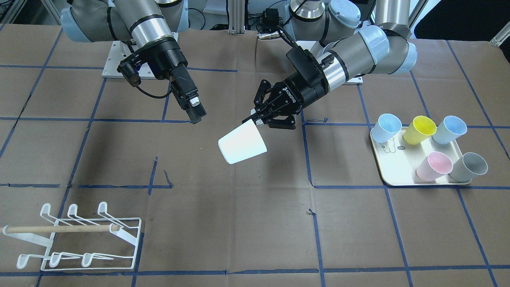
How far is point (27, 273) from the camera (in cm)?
71.0
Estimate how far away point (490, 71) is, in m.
1.16
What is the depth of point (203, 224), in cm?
79.2
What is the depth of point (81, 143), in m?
0.90
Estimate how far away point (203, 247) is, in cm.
76.5
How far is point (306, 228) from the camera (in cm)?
79.8
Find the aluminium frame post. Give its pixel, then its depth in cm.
(237, 8), 109.4 cm
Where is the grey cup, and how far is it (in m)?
(470, 165), 0.883 m
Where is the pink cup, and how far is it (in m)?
(436, 164), 0.881 m
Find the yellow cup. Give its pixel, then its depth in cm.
(420, 128), 94.1 cm
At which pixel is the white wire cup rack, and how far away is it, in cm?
(60, 239), 74.9 cm
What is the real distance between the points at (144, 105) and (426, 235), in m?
1.00
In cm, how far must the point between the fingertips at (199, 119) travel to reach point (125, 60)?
18.0
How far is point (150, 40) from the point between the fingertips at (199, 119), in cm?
18.2
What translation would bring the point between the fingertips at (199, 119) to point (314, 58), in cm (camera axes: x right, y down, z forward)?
22.8, -10.1, -9.7
